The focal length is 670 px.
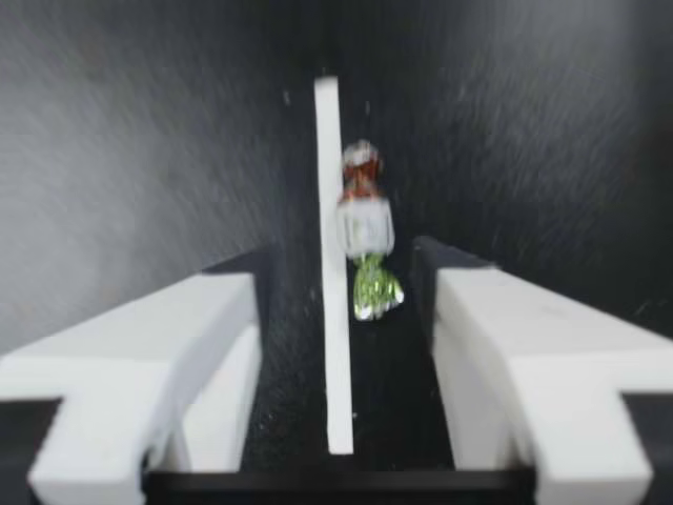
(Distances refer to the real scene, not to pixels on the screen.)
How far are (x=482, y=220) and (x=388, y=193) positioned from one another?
0.038 meters

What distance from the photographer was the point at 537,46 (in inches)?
10.81

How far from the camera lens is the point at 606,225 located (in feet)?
0.858

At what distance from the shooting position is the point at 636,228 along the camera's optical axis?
261mm

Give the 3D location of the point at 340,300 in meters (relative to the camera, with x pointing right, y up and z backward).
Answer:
(0.003, -0.015, -0.258)

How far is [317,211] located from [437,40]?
8.8cm

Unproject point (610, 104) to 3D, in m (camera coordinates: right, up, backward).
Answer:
(0.112, 0.064, -0.270)

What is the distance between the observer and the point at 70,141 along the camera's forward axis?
273 millimetres

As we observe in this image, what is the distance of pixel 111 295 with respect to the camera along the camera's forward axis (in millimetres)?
262

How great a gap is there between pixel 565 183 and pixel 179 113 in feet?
0.517

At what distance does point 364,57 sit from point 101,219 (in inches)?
4.92

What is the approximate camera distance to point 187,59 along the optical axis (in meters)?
0.278

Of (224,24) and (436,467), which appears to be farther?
(224,24)

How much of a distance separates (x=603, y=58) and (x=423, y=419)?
0.163 meters

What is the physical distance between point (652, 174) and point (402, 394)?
0.432 feet

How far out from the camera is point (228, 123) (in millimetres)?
272

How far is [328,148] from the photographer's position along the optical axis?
0.879 ft

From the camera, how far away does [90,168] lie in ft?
0.887

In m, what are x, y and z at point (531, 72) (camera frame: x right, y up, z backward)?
(0.081, 0.078, -0.273)
